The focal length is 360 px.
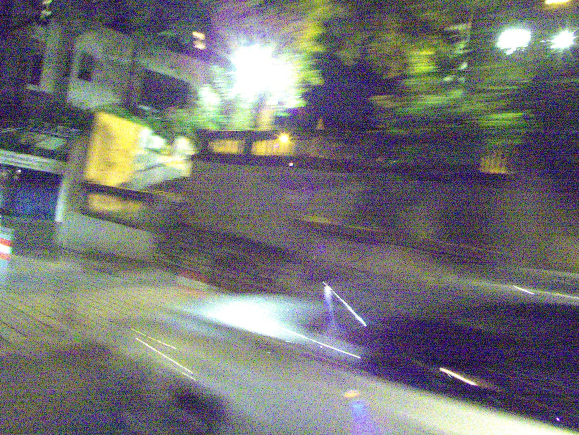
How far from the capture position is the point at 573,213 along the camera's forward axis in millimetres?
4503

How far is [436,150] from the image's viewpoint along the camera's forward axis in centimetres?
550

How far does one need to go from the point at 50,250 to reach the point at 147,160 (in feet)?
17.8

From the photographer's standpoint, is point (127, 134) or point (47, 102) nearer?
point (127, 134)

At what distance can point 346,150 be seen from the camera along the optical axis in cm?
983

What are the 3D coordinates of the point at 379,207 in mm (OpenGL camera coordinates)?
(2333, 241, -9136)

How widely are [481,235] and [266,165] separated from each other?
20.2 ft

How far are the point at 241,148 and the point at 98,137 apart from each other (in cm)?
426

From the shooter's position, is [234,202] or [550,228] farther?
[234,202]

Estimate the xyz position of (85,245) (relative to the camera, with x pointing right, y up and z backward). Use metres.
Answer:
(-5.79, -0.77, -10.29)

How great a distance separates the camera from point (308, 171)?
10016 millimetres

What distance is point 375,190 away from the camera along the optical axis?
9235 mm

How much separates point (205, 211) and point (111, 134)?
3647 mm

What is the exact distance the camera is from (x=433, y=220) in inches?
331

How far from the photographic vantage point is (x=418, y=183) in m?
8.64

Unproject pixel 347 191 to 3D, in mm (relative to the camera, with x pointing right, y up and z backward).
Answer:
(1588, 676, -9637)

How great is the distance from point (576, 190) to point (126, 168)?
1159 cm

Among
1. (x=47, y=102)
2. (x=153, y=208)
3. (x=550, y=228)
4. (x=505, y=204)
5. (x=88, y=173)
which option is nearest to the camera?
(x=550, y=228)

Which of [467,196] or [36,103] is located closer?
[467,196]

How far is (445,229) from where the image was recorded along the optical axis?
8.24m

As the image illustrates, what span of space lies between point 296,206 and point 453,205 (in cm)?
424

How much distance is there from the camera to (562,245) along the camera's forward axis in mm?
4524

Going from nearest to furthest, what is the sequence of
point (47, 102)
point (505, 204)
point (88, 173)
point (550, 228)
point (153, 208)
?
point (550, 228) < point (505, 204) < point (153, 208) < point (88, 173) < point (47, 102)
